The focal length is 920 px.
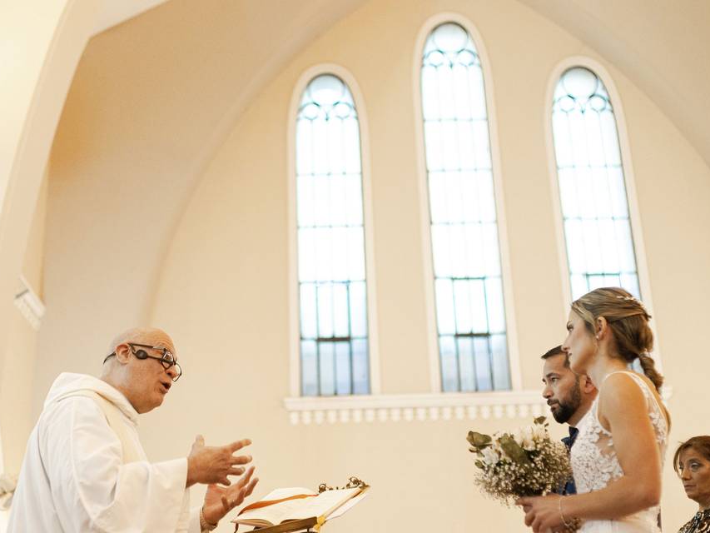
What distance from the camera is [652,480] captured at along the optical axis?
282 centimetres

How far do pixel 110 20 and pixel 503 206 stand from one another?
4.44 metres

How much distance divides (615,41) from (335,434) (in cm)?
517

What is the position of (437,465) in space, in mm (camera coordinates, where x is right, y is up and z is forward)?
(796, -1919, 8938)

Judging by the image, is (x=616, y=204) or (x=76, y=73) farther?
(x=616, y=204)

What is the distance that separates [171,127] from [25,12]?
4.22 m

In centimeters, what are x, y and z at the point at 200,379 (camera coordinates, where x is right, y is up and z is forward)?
(-154, -112, 917)

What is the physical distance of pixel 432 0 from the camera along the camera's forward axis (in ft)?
34.4

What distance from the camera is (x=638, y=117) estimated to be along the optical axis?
10.3m

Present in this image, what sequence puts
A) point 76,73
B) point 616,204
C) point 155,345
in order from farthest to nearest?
point 616,204, point 76,73, point 155,345

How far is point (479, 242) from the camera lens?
9.93 metres

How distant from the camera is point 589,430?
10.1ft

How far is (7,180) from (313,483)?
5.10m

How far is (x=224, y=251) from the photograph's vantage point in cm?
965

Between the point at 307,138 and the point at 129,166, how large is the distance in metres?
2.14

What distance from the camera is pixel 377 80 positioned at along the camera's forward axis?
33.7ft

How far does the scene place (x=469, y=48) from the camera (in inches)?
415

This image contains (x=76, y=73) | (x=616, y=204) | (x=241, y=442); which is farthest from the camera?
(x=616, y=204)

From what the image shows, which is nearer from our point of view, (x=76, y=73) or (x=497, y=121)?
(x=76, y=73)

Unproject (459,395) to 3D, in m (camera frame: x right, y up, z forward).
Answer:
(1.03, -1.27, 9.14)

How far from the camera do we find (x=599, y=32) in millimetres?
10120

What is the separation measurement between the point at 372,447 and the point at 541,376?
6.01ft

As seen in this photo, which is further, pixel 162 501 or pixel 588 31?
pixel 588 31
